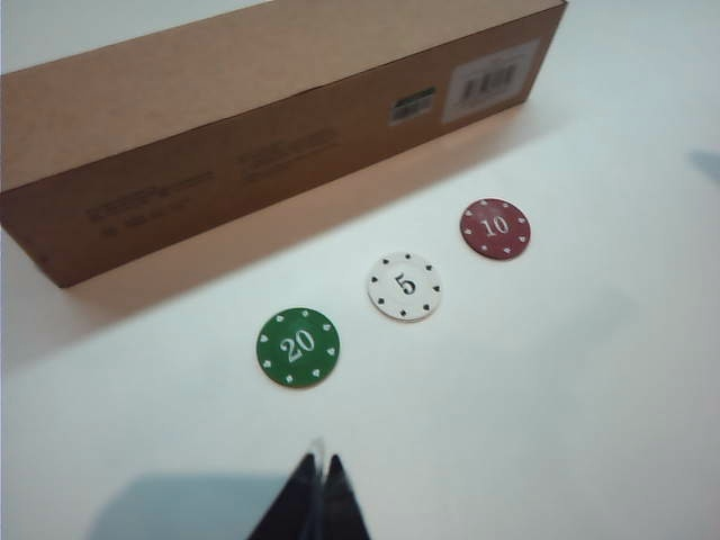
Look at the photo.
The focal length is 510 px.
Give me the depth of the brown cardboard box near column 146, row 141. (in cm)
About 20.4 cm

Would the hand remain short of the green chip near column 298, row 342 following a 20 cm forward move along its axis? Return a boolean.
False

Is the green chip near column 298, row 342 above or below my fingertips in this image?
Above

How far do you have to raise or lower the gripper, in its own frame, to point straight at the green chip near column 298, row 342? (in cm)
Down 6.5 cm

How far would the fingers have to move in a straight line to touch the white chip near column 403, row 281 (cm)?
About 17.0 cm

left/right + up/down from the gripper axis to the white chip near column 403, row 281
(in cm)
Right 2.5 cm, down 5.1 cm

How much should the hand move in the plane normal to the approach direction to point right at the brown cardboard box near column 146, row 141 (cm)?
Left 8.1 cm, up 2.6 cm

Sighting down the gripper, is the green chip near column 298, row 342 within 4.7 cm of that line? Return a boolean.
False

